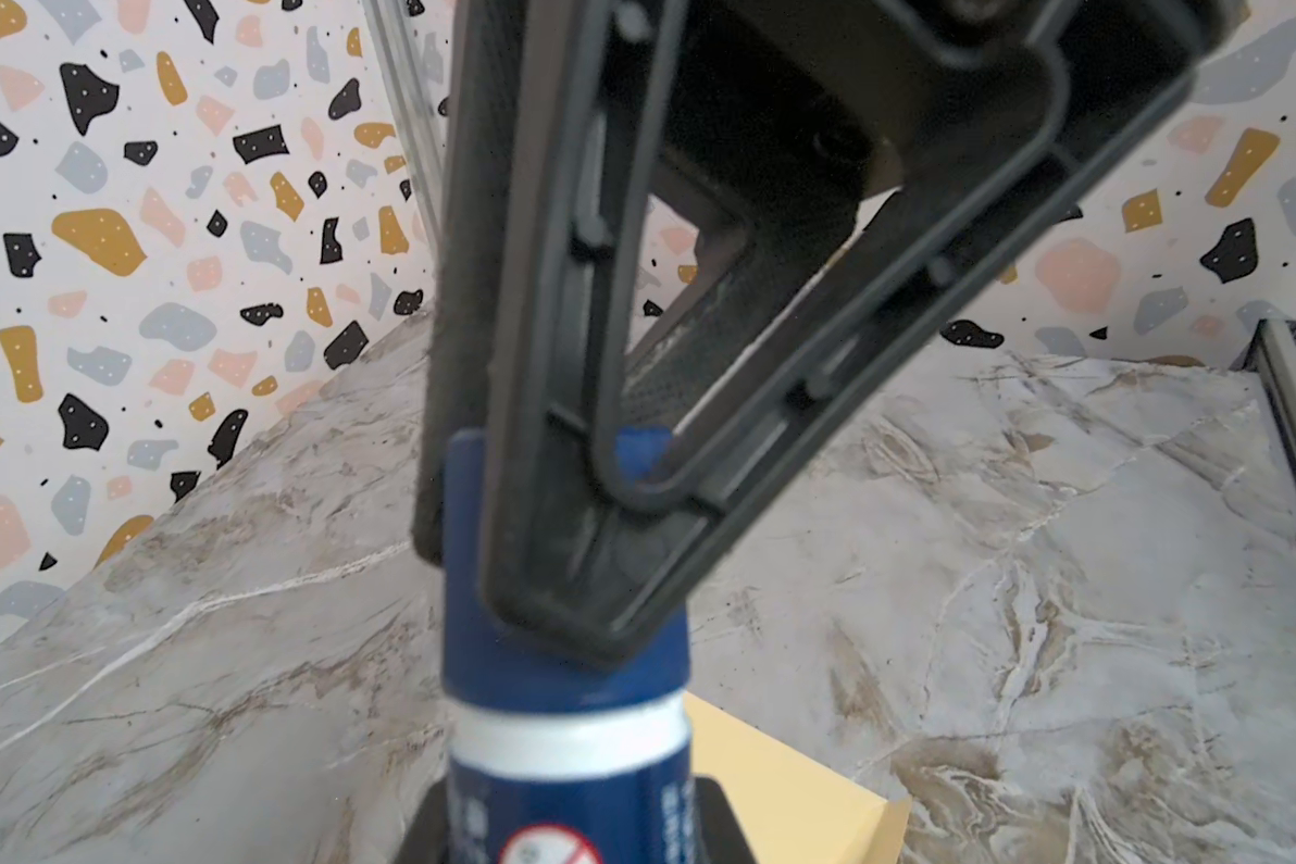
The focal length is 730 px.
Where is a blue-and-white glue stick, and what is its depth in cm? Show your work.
Position in the image: (568, 740)
Opposite edges: (451, 734), (689, 727)
Size in the image = sqrt((689 - 451)**2 + (734 - 727)**2) = 238 px
Physical size ~ 2.2 cm
Distance = focal length * physical size / size in the image = 730 * 2.2 / 238 = 6.7 cm
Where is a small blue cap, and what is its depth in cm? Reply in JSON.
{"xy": [502, 672], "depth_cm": 6.6}
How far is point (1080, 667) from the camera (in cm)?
34.8
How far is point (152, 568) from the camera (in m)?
0.52
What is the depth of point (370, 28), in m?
0.71
